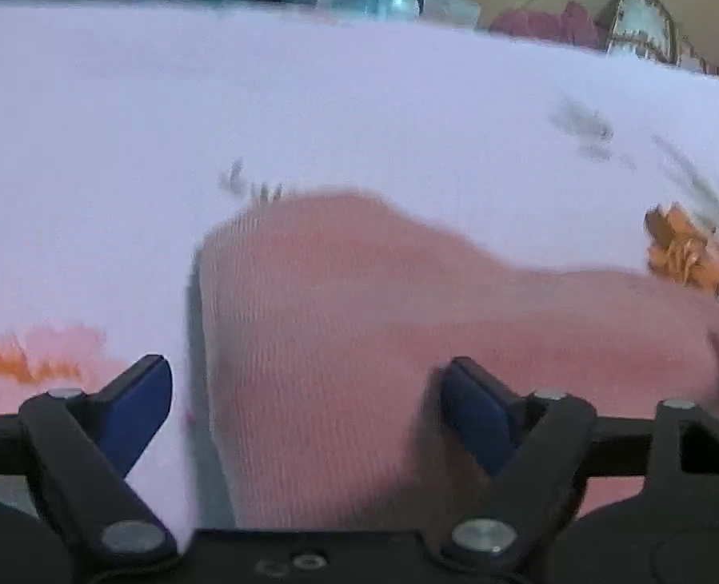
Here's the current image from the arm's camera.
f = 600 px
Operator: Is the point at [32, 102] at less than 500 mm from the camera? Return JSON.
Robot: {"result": true}
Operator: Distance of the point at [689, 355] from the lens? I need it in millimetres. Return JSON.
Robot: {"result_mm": 203}
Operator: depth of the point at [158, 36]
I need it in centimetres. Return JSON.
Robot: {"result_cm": 31.5}
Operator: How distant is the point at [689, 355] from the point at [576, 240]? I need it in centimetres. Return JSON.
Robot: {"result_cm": 11.3}
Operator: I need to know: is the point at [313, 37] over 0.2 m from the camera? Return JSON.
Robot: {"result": true}
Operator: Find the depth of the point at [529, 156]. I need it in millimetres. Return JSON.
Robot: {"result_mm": 335}
